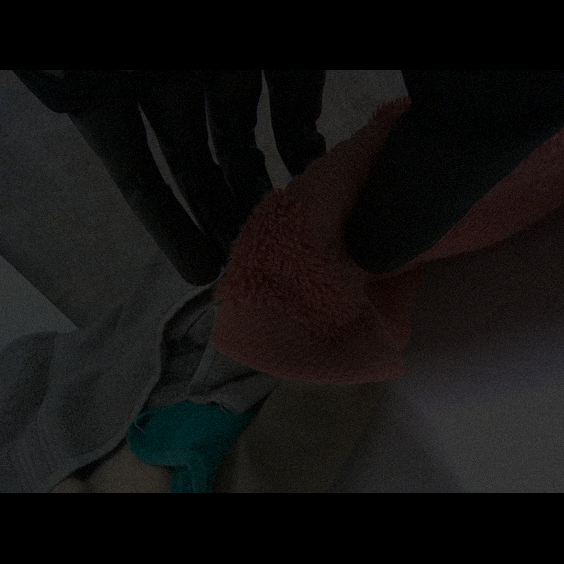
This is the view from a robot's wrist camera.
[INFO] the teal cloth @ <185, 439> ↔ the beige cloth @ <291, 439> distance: 60 mm
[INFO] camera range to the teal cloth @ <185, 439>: 194 mm
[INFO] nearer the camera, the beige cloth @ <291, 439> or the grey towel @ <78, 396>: the beige cloth
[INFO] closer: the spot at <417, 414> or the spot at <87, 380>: the spot at <417, 414>
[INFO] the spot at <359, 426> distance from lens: 187 mm
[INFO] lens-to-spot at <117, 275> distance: 546 mm
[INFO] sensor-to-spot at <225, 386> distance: 237 mm
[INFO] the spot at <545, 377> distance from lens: 167 mm
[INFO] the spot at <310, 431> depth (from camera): 190 mm
